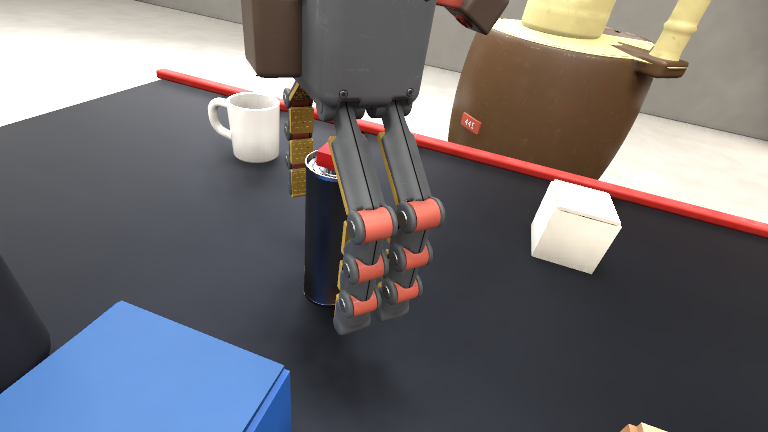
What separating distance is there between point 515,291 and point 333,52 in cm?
27.3

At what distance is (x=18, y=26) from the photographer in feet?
12.632

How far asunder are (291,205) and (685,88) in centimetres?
526.7

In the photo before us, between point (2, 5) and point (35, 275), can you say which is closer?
point (35, 275)

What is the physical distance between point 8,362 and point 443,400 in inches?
9.82

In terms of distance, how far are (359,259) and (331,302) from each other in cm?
13.3

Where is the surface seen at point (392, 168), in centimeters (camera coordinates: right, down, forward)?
(0.4, -2.3, 17.9)

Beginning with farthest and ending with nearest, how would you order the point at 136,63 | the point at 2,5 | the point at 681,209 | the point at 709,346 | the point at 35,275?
1. the point at 2,5
2. the point at 136,63
3. the point at 681,209
4. the point at 709,346
5. the point at 35,275

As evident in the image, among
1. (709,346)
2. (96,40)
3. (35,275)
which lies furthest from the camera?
(96,40)

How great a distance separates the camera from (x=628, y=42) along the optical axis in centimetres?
75.5

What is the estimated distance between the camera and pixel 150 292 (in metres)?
0.286

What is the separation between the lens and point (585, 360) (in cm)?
29.0

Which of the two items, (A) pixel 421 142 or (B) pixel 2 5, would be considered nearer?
(A) pixel 421 142

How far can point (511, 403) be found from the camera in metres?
0.253

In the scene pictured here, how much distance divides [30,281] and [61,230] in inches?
2.42

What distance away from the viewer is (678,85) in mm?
4135

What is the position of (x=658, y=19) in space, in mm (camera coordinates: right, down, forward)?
(2871, -2055, 3892)

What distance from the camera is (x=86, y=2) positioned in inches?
202.65

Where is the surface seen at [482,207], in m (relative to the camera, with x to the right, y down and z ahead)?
(0.119, -0.010, 0.451)

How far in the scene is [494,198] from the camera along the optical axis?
472 mm

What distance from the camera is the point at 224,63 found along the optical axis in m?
3.783

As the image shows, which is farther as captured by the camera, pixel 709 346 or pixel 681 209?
pixel 681 209

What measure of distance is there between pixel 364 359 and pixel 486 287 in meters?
0.136
